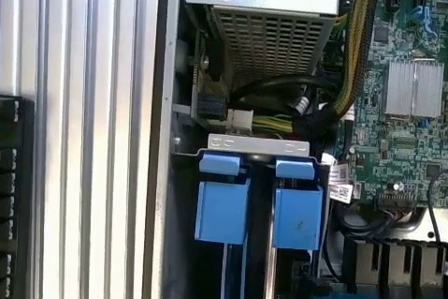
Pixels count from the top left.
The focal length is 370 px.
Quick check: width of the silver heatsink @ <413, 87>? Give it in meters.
0.04 meters.

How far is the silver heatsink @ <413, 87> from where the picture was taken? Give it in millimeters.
290 millimeters.

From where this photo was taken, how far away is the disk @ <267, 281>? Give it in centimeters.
17 centimeters.

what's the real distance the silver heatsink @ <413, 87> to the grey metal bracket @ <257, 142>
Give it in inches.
7 inches.

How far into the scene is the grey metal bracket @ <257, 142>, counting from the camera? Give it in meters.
0.16 meters.

